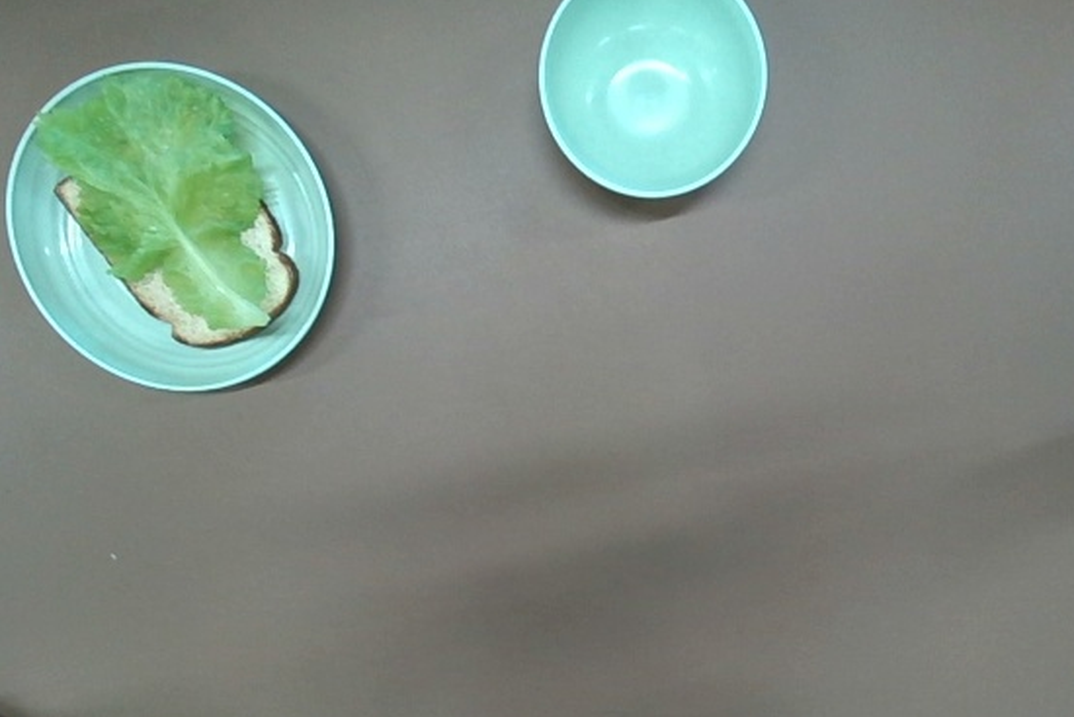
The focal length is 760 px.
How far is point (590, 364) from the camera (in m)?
0.525
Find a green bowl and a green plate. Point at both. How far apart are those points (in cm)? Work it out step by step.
Green bowl: pixel (651, 90), depth ≈ 48.3 cm
Green plate: pixel (45, 284), depth ≈ 47.6 cm
Gap across the image ≈ 40.5 cm
Depth gap = 48.3 - 47.6 = 0.7 cm
Total distance = √(gap across the image² + depth gap²) = √(40.5² + 0.7²) = 40.5 cm
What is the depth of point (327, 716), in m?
0.566
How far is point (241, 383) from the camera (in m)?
0.516
